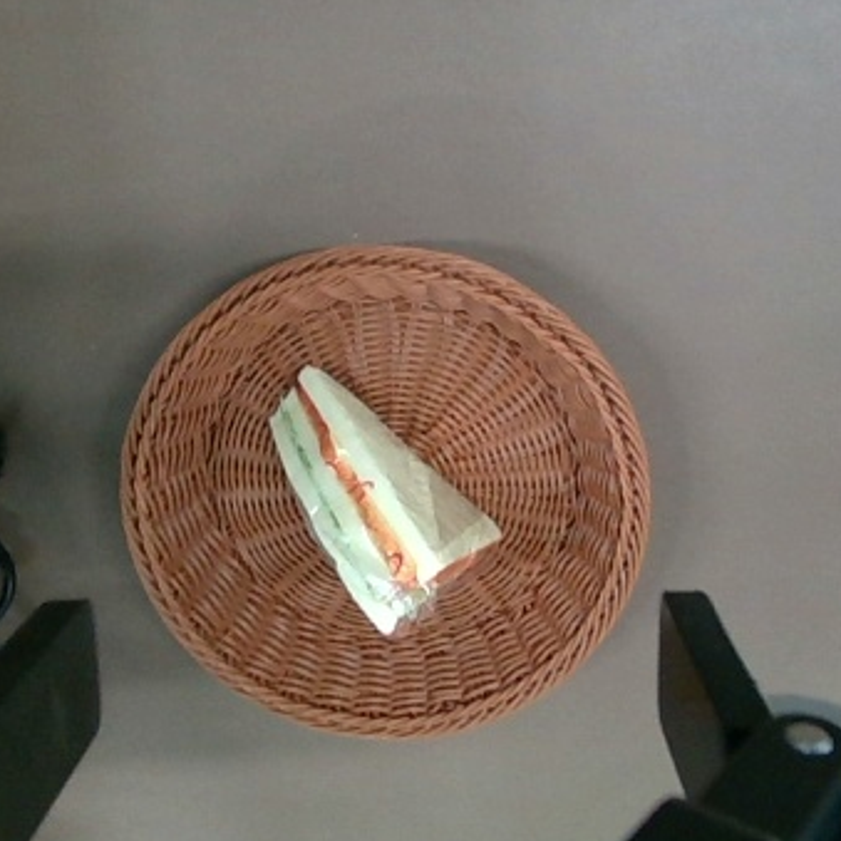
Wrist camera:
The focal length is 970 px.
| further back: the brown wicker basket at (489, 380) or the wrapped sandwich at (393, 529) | The brown wicker basket. |
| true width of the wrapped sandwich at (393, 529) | 0.068 meters. |
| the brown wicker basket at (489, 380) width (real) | 0.289 meters. |
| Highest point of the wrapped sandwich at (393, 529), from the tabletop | 0.129 meters. |
